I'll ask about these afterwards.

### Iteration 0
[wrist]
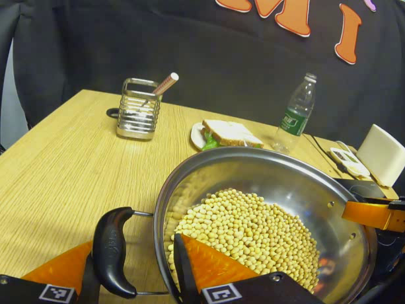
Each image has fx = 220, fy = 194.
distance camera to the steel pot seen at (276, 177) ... 28.7 cm
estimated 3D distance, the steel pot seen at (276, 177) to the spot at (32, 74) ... 77.7 cm
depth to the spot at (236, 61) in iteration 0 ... 62.8 cm

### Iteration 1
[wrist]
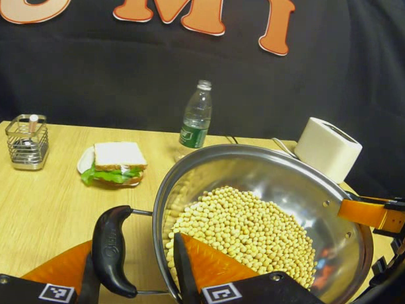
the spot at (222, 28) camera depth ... 56.9 cm
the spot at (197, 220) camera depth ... 22.2 cm

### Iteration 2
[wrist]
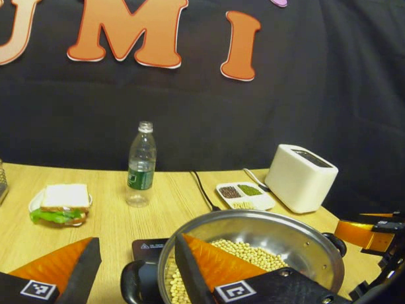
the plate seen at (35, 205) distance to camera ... 33.7 cm
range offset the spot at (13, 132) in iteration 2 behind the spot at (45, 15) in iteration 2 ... 12.2 cm
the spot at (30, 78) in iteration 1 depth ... 48.1 cm
